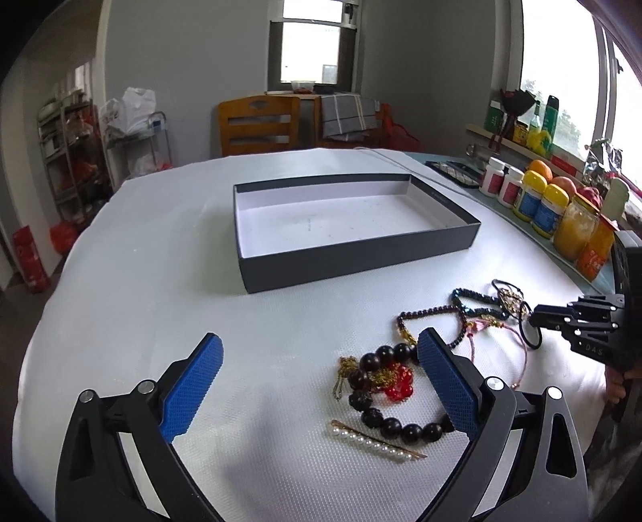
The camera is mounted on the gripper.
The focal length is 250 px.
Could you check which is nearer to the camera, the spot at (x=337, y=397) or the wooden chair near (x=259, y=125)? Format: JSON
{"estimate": "spot at (x=337, y=397)"}
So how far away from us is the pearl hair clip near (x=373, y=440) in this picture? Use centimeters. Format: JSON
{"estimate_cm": 12.5}
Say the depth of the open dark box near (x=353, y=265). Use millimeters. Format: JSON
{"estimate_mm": 238}
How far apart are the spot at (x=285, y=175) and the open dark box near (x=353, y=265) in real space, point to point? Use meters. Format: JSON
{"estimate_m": 0.297}
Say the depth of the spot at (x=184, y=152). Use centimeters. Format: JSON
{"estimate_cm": 107.5}
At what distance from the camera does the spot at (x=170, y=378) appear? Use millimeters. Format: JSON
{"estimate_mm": 69}
